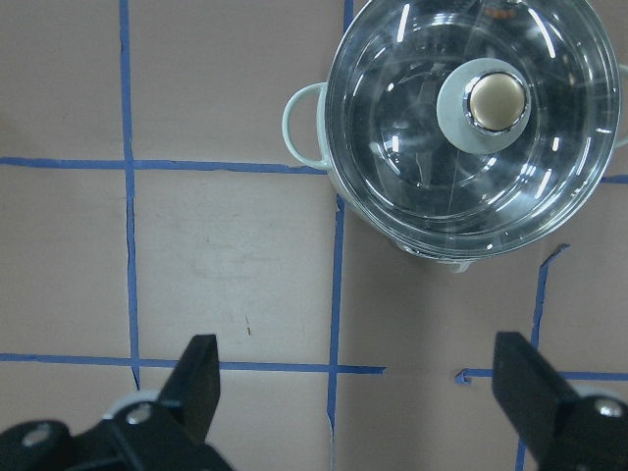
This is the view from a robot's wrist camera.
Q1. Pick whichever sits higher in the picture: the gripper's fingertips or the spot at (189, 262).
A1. the spot at (189, 262)

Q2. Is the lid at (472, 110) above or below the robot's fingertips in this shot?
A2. above

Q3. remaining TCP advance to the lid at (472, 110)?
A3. about 17.8 cm

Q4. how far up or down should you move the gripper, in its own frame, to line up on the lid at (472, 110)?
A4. up: 8.9 cm

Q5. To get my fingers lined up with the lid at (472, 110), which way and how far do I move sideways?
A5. right: 8.7 cm

